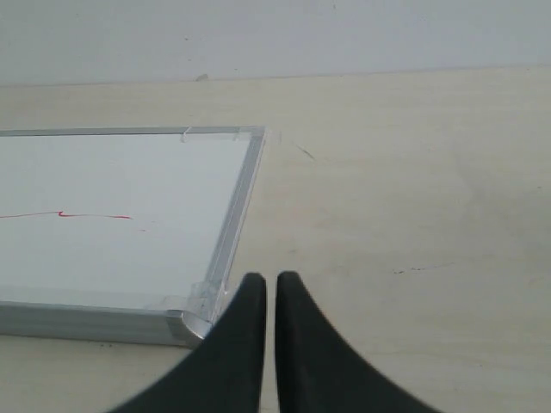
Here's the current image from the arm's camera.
From the viewpoint of this photo, the whiteboard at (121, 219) is 42.6 centimetres away.
To bring the tool in line with the whiteboard, nudge it left.
